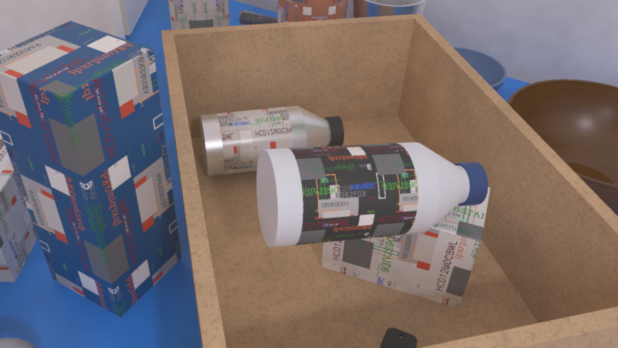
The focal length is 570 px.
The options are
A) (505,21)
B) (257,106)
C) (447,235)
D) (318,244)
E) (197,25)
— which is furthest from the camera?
(505,21)

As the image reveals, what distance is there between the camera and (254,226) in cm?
49.6

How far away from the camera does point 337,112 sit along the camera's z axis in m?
0.62

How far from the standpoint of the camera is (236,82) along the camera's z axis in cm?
56.6

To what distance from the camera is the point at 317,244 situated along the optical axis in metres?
0.48

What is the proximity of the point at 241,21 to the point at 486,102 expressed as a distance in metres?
0.44

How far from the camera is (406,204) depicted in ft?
1.14

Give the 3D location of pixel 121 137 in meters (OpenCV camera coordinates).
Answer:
(-0.116, -0.023, 0.350)

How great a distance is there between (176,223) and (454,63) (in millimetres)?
278

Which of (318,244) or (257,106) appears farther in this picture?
(257,106)

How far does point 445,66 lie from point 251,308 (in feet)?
0.92

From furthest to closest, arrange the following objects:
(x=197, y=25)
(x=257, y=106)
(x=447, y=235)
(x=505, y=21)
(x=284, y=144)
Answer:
(x=505, y=21)
(x=197, y=25)
(x=257, y=106)
(x=284, y=144)
(x=447, y=235)

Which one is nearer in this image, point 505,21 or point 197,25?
point 197,25

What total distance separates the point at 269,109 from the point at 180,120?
0.463 feet

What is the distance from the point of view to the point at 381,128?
2.047ft

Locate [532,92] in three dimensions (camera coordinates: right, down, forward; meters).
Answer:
(0.230, -0.084, 0.581)

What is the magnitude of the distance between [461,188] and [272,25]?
26.5 cm

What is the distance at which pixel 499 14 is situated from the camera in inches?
28.21

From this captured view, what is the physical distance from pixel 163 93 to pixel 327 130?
229mm

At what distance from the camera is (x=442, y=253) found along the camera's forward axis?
1.340ft

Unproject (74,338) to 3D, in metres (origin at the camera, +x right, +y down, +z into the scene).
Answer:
(-0.168, 0.117, 0.404)

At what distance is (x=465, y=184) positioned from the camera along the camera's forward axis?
379 mm

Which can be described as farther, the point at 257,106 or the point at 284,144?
the point at 257,106
